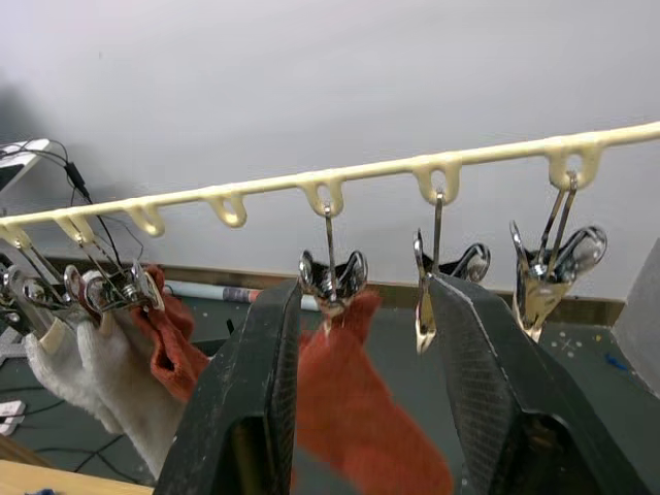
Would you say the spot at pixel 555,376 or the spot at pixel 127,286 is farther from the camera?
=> The spot at pixel 127,286.
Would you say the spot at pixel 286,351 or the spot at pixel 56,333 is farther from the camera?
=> The spot at pixel 56,333.
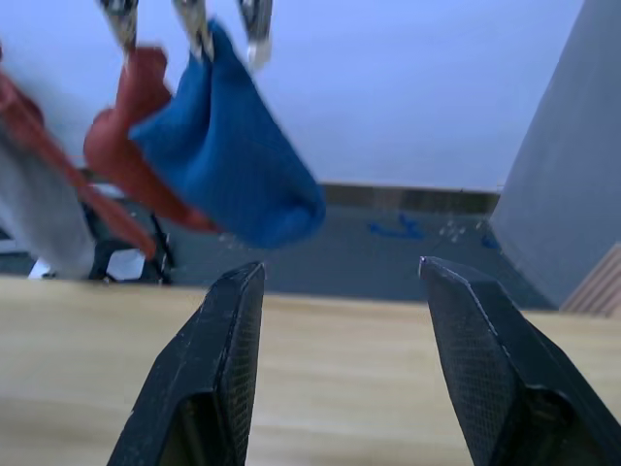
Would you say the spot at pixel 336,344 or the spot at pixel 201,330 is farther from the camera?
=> The spot at pixel 336,344.
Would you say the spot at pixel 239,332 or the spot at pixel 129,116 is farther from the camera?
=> The spot at pixel 129,116.
